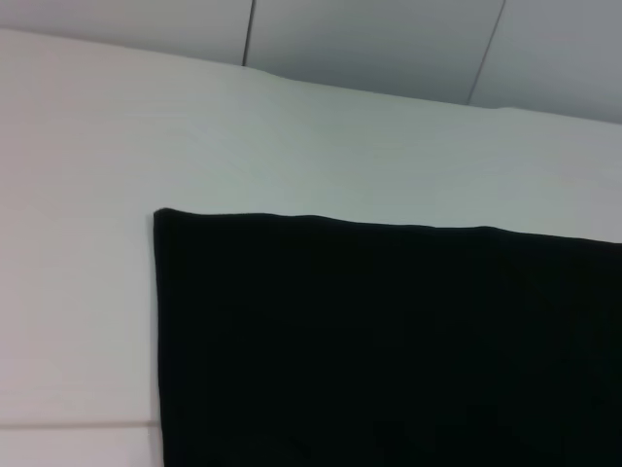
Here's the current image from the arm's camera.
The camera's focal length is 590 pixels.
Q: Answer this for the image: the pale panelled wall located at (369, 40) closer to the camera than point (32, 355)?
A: No
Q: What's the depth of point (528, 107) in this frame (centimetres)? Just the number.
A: 95.1
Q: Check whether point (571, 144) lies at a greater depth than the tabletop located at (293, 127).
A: Yes
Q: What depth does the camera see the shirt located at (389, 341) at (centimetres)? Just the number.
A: 37.4
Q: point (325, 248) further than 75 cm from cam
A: No
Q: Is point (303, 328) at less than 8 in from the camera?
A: No
